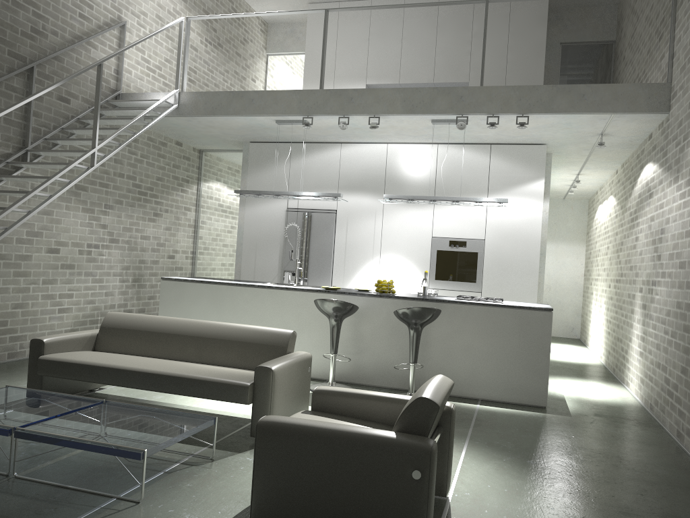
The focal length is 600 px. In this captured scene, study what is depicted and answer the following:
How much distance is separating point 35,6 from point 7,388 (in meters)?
4.38

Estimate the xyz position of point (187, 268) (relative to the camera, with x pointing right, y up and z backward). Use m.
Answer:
(-2.55, -0.15, -9.70)

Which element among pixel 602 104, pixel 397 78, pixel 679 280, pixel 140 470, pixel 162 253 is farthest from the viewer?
pixel 397 78

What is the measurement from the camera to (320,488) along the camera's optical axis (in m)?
2.66

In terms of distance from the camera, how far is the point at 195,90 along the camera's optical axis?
31.5 feet

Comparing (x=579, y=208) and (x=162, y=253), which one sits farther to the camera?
(x=579, y=208)

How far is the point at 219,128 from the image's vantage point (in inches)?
320

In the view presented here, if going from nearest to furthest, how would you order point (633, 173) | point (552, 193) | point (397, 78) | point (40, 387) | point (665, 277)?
point (40, 387)
point (665, 277)
point (633, 173)
point (397, 78)
point (552, 193)

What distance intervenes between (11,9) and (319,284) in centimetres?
484

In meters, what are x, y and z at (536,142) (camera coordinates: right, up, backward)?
(2.46, 1.50, -7.71)

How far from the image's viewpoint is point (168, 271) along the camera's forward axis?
919cm

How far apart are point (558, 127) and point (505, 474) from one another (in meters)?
4.41

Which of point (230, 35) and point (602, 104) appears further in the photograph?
point (230, 35)

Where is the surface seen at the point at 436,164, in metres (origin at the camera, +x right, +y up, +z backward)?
(1.25, 1.27, -8.10)

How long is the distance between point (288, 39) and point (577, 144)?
6.60 meters

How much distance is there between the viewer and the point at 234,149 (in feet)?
31.6

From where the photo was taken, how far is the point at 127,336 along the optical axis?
5.18 meters

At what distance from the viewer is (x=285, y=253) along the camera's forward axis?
340 inches

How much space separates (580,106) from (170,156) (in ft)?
19.1

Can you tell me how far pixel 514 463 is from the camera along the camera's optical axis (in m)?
4.08

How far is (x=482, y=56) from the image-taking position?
6.49 m

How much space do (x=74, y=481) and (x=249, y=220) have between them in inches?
231

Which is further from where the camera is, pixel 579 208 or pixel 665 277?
pixel 579 208
